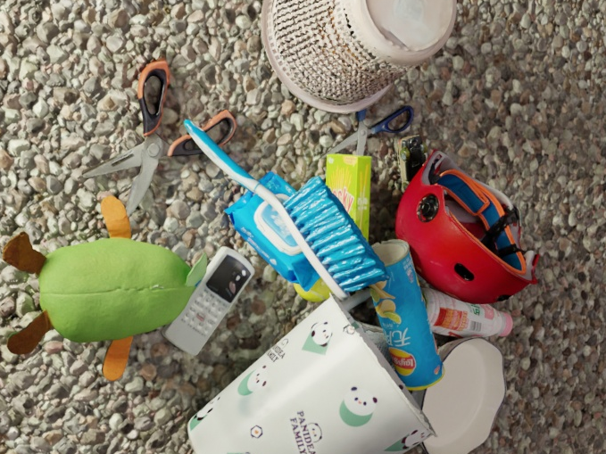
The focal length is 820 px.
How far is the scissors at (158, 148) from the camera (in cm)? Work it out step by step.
Edge pixels: (169, 68), (83, 177)
Actual size parallel to the image plane ≈ 17.7 cm
Size in the image = sqrt((169 - 83)^2 + (177 - 68)^2) = 139 px
Depth = focal length * actual size / size in the image = 820 * 17.7 / 139 = 104.4 cm
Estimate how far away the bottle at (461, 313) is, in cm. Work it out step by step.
Edge pixels: (425, 302), (512, 327)
Actual size parallel to the image plane ≈ 14.4 cm
Size in the image = sqrt((512 - 425)^2 + (327 - 302)^2) = 91 px
Depth = focal length * actual size / size in the image = 820 * 14.4 / 91 = 129.8 cm
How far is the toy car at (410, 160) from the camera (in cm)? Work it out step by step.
Edge pixels: (400, 138), (407, 186)
Actual size parallel to the image plane ≈ 7.3 cm
Size in the image = sqrt((407 - 400)^2 + (186 - 138)^2) = 49 px
Depth = focal length * actual size / size in the image = 820 * 7.3 / 49 = 122.2 cm
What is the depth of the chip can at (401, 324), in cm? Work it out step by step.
Edge pixels: (381, 241), (425, 389)
Actual size parallel to the image plane ≈ 21.5 cm
Size in the image = sqrt((425 - 381)^2 + (389 - 241)^2) = 154 px
Depth = focal length * actual size / size in the image = 820 * 21.5 / 154 = 114.5 cm
